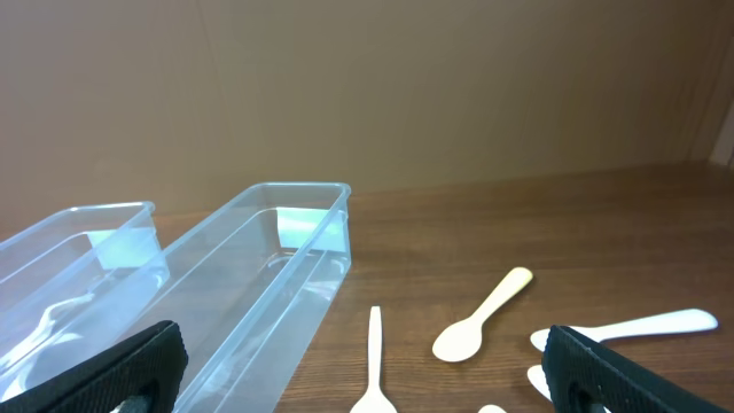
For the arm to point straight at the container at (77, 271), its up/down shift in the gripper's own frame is 5.2in down.
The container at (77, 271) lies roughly 14.8in from the fingertips.
